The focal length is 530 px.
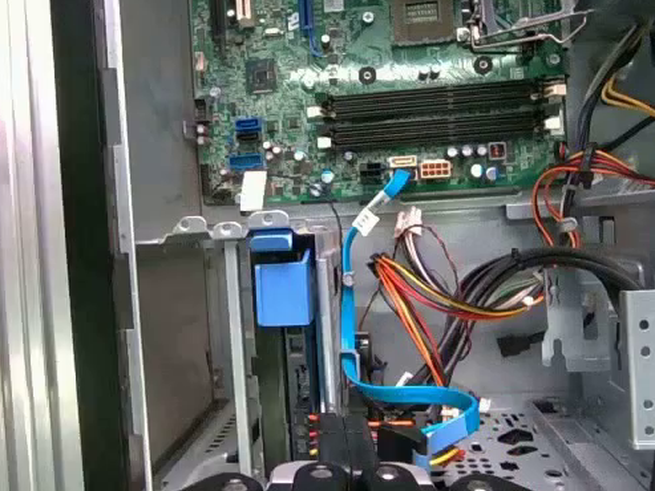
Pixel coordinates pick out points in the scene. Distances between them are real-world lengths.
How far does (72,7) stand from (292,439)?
19.7cm

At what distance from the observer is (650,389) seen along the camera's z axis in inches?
8.00

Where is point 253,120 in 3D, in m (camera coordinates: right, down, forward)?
(-0.050, -0.083, 0.346)

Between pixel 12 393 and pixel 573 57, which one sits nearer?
pixel 573 57

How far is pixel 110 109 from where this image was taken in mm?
205

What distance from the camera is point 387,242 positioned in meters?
0.36

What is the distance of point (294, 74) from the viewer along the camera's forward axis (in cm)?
35.0

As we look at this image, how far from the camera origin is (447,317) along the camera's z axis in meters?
0.32

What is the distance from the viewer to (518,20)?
32.8 cm

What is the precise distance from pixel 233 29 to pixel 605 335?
0.30 meters

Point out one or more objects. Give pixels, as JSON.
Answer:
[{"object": "blue flat cable", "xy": [352, 308]}]

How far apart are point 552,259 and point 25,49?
0.39 meters

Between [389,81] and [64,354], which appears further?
[64,354]

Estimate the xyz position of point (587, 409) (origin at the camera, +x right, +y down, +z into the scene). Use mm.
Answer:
(166, 105, 341)

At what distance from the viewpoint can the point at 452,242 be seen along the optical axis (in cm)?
35.9

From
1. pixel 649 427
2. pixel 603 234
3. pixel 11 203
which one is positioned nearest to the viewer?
pixel 649 427

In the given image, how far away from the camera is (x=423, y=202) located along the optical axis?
357 millimetres

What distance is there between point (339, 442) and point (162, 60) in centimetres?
25.8
